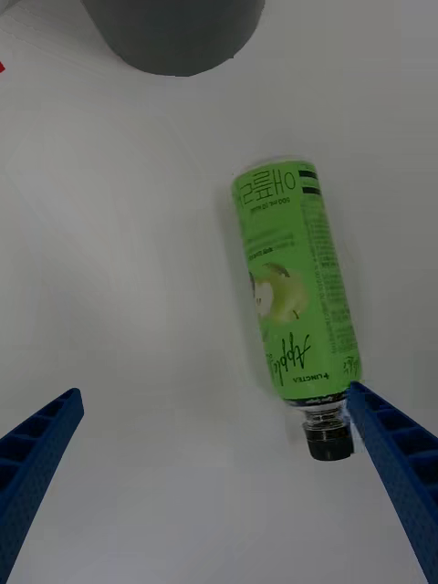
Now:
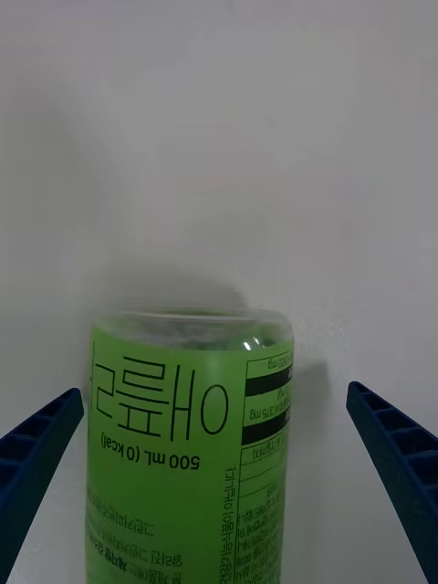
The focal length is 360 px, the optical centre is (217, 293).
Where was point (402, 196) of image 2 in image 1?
[355, 114]
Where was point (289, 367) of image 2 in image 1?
[315, 173]
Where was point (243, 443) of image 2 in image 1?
[303, 192]
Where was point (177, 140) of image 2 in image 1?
[242, 121]
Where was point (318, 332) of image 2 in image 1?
[333, 186]
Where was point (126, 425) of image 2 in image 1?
[259, 198]
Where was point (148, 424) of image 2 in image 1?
[267, 192]
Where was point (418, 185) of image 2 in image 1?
[361, 107]
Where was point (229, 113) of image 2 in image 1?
[262, 104]
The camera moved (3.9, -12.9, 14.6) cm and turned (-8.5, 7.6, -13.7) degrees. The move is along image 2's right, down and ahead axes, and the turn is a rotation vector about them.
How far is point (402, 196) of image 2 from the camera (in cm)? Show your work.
Match in image 1: (355, 114)
Lens distortion: small
With the camera's turn undone = (355, 114) rotated by (8.5, -7.6, 13.7) degrees = (357, 88)
Disparity in y = 88 - 196 = -108 px
Pixels from centre = 88 - 293 = -205 px
Depth = (focal length * move down - pixels from centre * move ahead) / disparity = (360 * (-12.9) - (-205) * 14.6) / (-108) = (-4644 - (-2993)) / (-108) = -1651 / (-108) = 15.3 cm
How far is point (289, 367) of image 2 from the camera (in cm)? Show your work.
Match in image 1: (315, 173)
Lens distortion: small
With the camera's turn undone = (315, 173) rotated by (8.5, -7.6, 13.7) degrees = (302, 138)
Disparity in y = 138 - 367 = -229 px
Pixels from centre = 138 - 293 = -155 px
Depth = (focal length * move down - pixels from centre * move ahead) / disparity = (360 * (-12.9) - (-155) * 14.6) / (-229) = (-4644 - (-2263)) / (-229) = -2381 / (-229) = 10.4 cm
